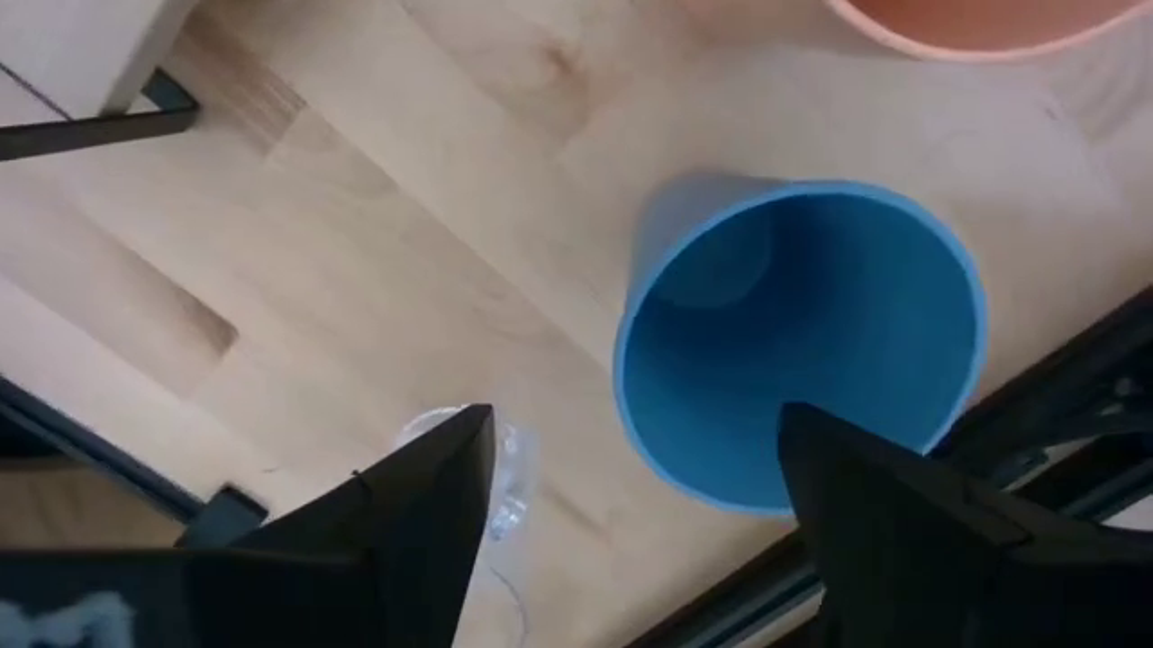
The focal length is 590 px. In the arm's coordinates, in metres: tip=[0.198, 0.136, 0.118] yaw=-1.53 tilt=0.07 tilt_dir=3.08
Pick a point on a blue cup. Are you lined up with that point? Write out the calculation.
Blue cup: at (806, 297)
Going straight down, the gripper lands at: (610, 236)
Gap right in the picture ≈ 0.067 m
Gap up in the picture ≈ -0.013 m
Picture right, in the arm's axes = (cos(yaw), sin(yaw)) = (cos(-1.53), sin(-1.53)) = (0.041, -0.999)
Picture up, in the arm's axes = (-sin(yaw), cos(yaw)) = (0.999, 0.041)
Move = gap right × picture right + gap up × picture up = 0.067 × (0.041, -0.999) + (-0.013) × (0.999, 0.041) = (-0.010, -0.067) m
Target = tip + move = (0.198, 0.136) + (-0.010, -0.067) = (0.188, 0.069) m
Length of the move = √((-0.010)² + (-0.067)²) = 0.068 m
Lined up (within 0.02 m)? 0.068 ≥ 0.02, so no
